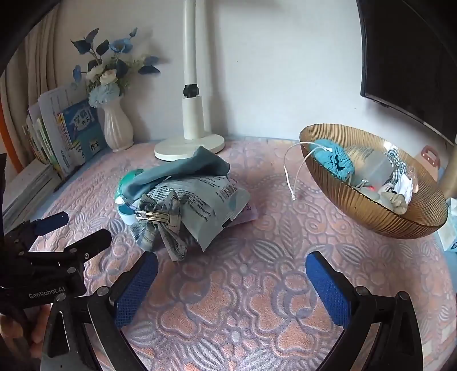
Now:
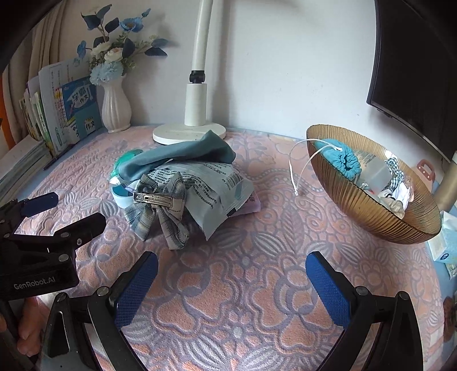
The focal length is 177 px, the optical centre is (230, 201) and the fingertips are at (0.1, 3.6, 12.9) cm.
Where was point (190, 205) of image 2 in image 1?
[185, 219]
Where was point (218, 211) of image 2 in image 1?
[213, 223]
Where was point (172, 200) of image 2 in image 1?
[169, 216]
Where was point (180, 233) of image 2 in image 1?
[179, 245]
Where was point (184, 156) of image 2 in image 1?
[180, 173]
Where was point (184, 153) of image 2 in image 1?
[179, 171]
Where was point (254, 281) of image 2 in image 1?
[252, 287]
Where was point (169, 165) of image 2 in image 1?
[167, 183]
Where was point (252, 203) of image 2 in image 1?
[248, 212]
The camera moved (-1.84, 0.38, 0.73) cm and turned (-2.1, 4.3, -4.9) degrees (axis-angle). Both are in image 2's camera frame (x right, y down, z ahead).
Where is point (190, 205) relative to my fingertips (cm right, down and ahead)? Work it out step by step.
Match in image 1: (185, 219)
Lens distortion: small
Without the rotation = (185, 219) rotated by (2.1, -4.3, 4.9) degrees = (170, 208)
Parallax in x = 170 − 190 = -20 px
Pixels from centre = 170 − 230 = -60 px
Depth = (focal length × move right − pixels from centre × move ahead) / parallax = (177 × (-1.84) − (-60) × 0.73) / (-20) = (-325.68 − (-43.8)) / (-20) = -281.88 / (-20) = 14.1 cm
Right of the camera = (x − centre x) × depth / focal length = (190 − 230) × 14.1 / 177 = -3.2 cm
Down from the camera = (y − centre y) × depth / focal length = (205 − 201) × 14.1 / 177 = 0.3 cm
From the fingertips = (right, down, depth) − fingertips = (-3.2, 0.3, 14.1) − (0.1, 3.6, 12.9) = (-3.3, -3.3, 1.2) cm
Is that point where the fingertips would close? no
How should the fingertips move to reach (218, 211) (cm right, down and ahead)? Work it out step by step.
Match in image 1: (213, 223)
Lens distortion: small
Without the rotation = (213, 223) rotated by (2.1, -4.3, 4.9) degrees = (198, 215)
Parallax in x = 198 − 218 = -20 px
Pixels from centre = 198 − 230 = -32 px
Depth = (focal length × move right − pixels from centre × move ahead) / parallax = (177 × (-1.84) − (-32) × 0.73) / (-20) = (-325.68 − (-23.36)) / (-20) = -302.32 / (-20) = 15.1 cm
Right of the camera = (x − centre x) × depth / focal length = (218 − 230) × 15.1 / 177 = -1.0 cm
Down from the camera = (y − centre y) × depth / focal length = (211 − 201) × 15.1 / 177 = 0.9 cm
From the fingertips = (right, down, depth) − fingertips = (-1.0, 0.9, 15.1) − (0.1, 3.6, 12.9) = (-1.1, -2.7, 2.2) cm
Is that point where the fingertips would close? no
